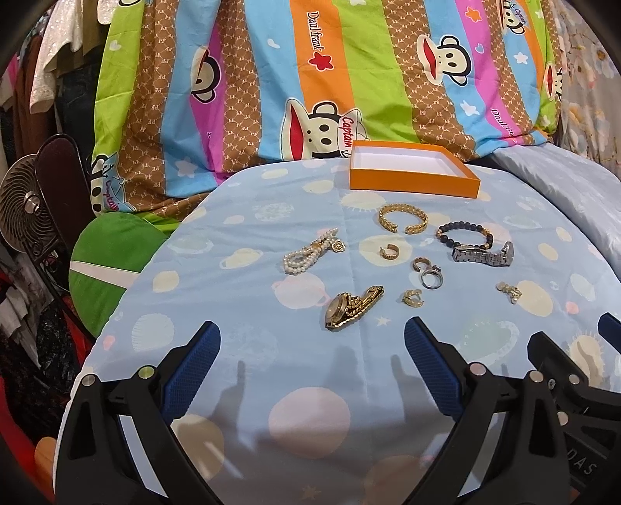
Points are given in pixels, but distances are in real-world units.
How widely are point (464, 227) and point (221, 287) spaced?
0.276 meters

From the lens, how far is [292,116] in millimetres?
510

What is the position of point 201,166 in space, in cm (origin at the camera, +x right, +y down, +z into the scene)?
(-29.6, -23.3, 57.5)

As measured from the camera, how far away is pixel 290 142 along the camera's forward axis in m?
0.530

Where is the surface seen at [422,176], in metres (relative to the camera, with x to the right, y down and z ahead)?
(0.165, -0.110, 0.311)

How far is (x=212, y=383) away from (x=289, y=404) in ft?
0.187

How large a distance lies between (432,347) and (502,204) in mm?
339

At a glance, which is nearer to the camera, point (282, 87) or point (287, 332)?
point (287, 332)

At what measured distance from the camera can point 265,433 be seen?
110mm

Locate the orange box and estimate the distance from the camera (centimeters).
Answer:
(413,181), 31.8 centimeters

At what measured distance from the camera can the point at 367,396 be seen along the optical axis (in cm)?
12.4

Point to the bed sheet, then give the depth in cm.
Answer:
(241, 350), 15.9 cm

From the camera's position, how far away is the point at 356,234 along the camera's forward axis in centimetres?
25.5

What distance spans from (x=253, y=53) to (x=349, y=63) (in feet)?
0.849

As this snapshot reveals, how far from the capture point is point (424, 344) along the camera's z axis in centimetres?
9.1

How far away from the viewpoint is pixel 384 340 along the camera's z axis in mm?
154

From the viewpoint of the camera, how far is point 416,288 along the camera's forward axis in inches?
7.32

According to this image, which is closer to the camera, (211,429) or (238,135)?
(211,429)

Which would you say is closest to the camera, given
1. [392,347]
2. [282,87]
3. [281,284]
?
[392,347]
